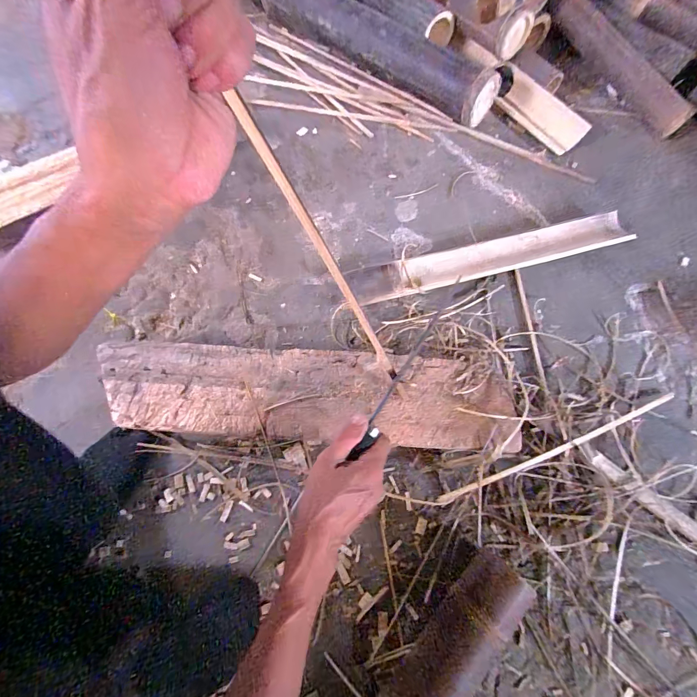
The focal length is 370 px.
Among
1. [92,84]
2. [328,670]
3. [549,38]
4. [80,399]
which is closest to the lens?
[92,84]

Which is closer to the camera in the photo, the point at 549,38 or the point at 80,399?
the point at 80,399

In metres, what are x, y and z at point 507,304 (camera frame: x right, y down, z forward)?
(0.245, -0.067, 0.572)

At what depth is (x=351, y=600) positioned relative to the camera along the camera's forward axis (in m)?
0.444

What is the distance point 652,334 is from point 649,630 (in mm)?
388

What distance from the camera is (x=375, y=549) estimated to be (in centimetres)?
46.5

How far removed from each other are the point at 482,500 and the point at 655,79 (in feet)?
2.669

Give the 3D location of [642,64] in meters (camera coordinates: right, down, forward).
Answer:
(0.537, -0.518, 0.677)

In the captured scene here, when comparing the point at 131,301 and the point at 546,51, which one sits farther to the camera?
the point at 546,51

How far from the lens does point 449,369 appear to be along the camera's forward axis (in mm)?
505

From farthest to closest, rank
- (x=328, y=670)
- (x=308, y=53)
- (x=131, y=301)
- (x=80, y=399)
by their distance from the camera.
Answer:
(x=308, y=53)
(x=131, y=301)
(x=80, y=399)
(x=328, y=670)

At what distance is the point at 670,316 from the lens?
57.4cm

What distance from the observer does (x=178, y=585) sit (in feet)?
1.467

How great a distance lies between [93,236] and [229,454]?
1.237ft

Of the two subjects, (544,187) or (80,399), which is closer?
(80,399)

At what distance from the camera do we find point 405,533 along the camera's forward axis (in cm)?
47.0

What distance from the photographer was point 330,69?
74.3 centimetres

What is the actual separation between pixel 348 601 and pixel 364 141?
2.426 ft

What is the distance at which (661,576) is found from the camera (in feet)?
1.466

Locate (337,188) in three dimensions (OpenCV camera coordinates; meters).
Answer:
(-0.020, -0.287, 0.665)

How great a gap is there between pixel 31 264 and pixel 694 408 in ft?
2.418

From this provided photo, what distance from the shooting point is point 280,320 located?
0.579 metres

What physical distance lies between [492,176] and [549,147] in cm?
11.8
